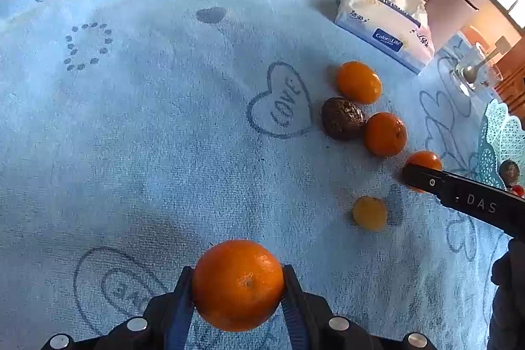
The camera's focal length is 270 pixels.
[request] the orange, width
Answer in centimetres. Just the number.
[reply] 3.7
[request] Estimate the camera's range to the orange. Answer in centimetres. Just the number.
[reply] 9.7
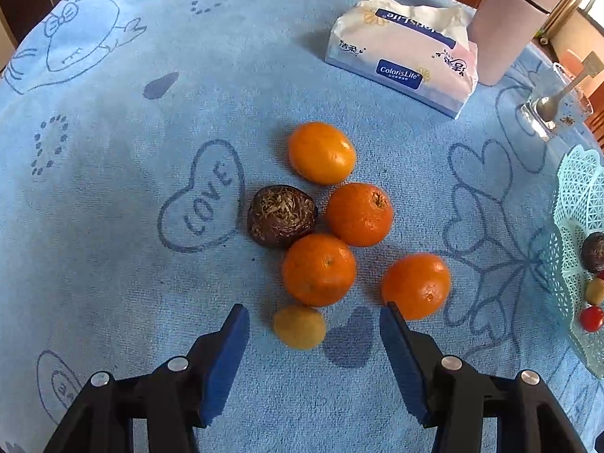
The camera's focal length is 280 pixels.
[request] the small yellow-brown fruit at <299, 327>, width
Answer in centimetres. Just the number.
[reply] 2.9
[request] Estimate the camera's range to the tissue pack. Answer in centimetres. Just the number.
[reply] 18.3
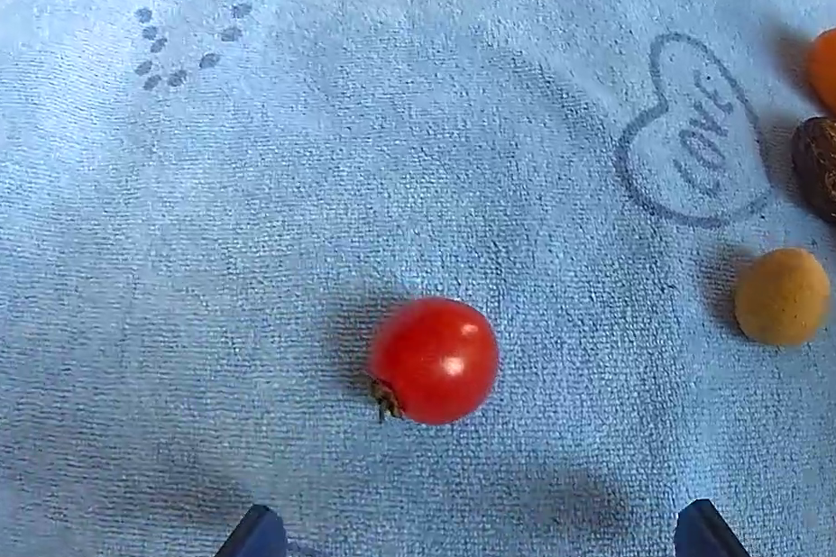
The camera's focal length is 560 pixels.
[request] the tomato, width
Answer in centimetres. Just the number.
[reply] 3.0
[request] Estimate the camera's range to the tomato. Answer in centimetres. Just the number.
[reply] 12.2
